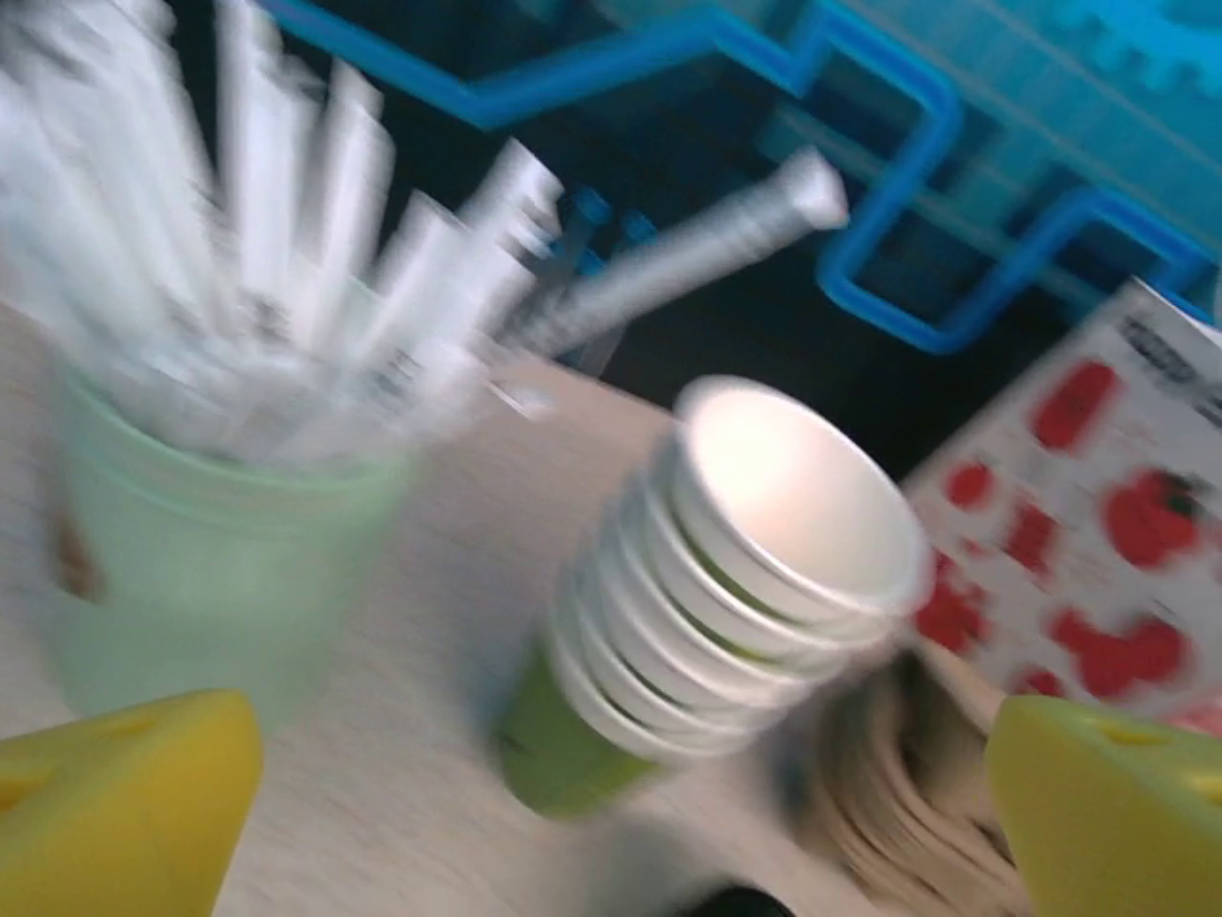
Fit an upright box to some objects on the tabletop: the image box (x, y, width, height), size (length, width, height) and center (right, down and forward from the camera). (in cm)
light green cup: [496, 642, 168, 178], [6.1, 1.4, 8.5], [-2.6, 12.2, 29.4] cm

